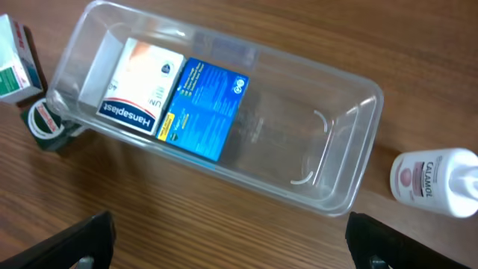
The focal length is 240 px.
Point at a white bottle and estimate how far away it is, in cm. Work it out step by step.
Position in the image: (434, 175)
Edges: (434, 150), (434, 211)
Size in pixels = 211 - 150 = 61 px
Physical size ≈ 5.9 cm
Depth = focal length · physical size / size in pixels = 240 · 5.9 / 61 = 23.2 cm
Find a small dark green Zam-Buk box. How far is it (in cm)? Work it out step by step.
Position in the image: (55, 131)
Edges: (35, 102), (66, 144)
Size in pixels = √((66 - 35)² + (144 - 102)²) = 52 px
Physical size ≈ 6.9 cm
Depth = focal length · physical size / size in pixels = 240 · 6.9 / 52 = 31.8 cm
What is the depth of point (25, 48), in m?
0.356
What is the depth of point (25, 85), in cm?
33.0
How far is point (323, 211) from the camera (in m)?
0.213
